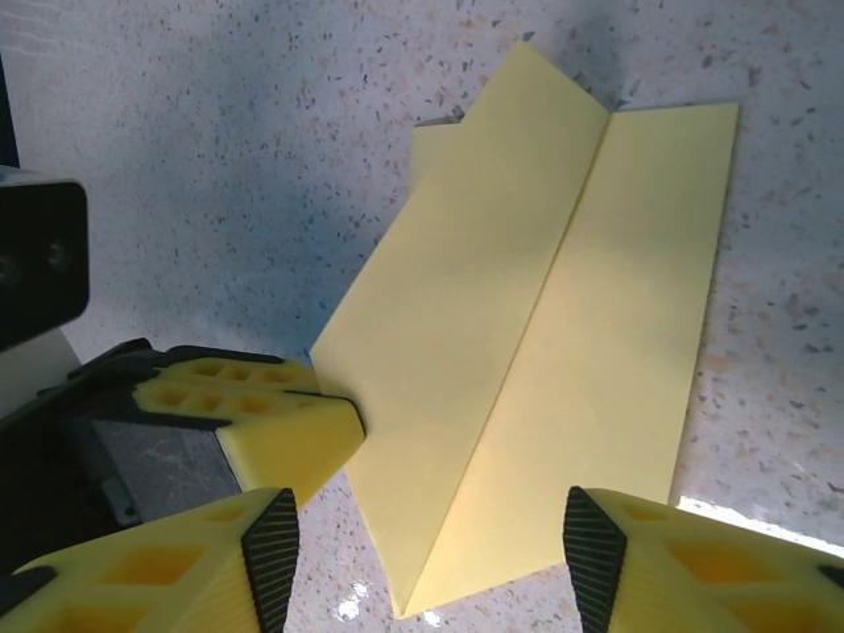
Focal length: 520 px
to reach the paper at pixel 505,388 do the jaws go right?
A: No
B: Yes
B
Forward distance along the gripper's pointing direction, fingertips to the paper at pixel 505,388?
A: 6 cm
B: 3 cm
C: 13 cm
A
